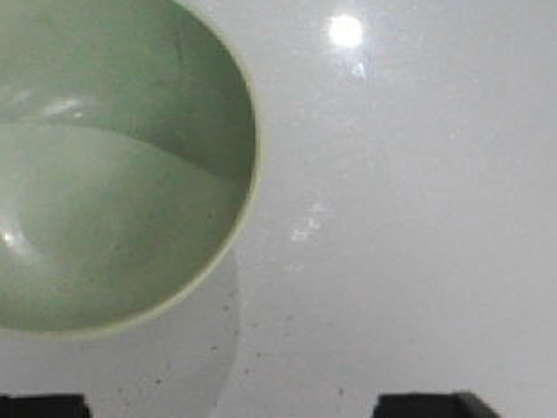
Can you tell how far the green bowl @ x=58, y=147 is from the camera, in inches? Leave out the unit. 13.3
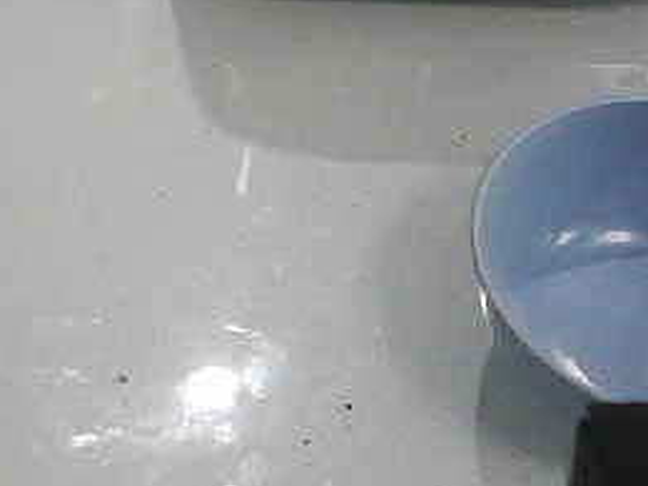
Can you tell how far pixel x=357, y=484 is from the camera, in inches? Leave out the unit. 15.7
